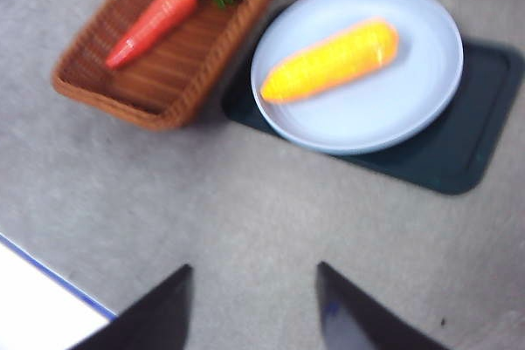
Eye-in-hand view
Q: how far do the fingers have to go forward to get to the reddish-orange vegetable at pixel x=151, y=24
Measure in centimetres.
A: Approx. 39.2 centimeters.
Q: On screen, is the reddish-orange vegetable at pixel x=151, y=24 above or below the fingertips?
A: Above.
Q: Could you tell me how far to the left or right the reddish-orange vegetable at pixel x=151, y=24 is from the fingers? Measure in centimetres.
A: 11.8 centimeters left.
